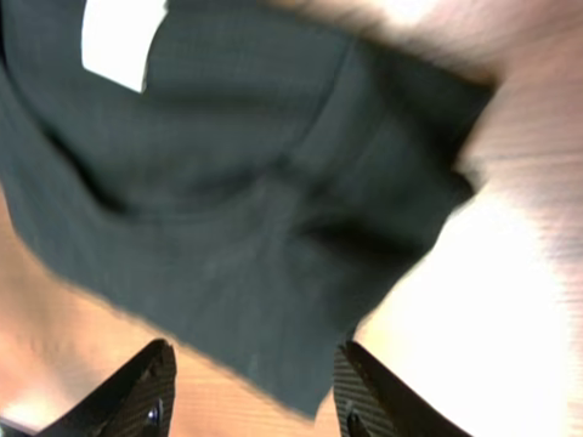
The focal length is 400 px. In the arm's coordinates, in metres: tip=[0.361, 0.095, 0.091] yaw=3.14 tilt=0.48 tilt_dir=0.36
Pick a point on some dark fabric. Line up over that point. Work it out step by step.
Dark fabric: pixel (236, 196)
Where the gripper would land: (352, 187)
Offset right in the image ~ -0.057 m
Offset up in the image ~ -0.021 m
Image right, in the arm's axes = (cos(yaw), sin(yaw)) = (cos(3.14), sin(3.14)) = (-1.000, 0.002)
Image up, in the arm's axes = (-sin(yaw), cos(yaw)) = (-0.002, -1.000)
Move = offset right * image right + offset up * image up = -0.057 * (-1.000, 0.002) + (-0.021) * (-0.002, -1.000) = (0.057, 0.021) m
Goal = tip + move = (0.361, 0.095) + (0.057, 0.021) = (0.418, 0.116) m
Distance to move = sqrt(0.057**2 + 0.021**2) = 0.061 m
Lined up already (within 0.02 m)? 0.061 >= 0.02, so no
